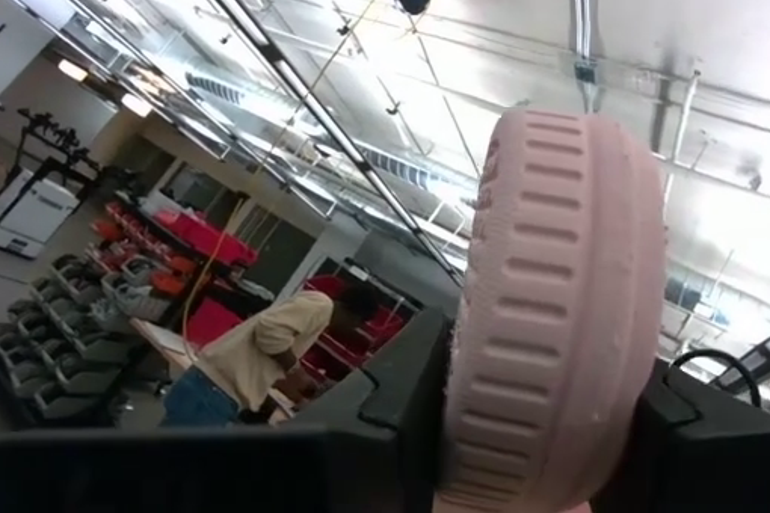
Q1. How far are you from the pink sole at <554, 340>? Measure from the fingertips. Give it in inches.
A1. 1.8 in from the fingertips.

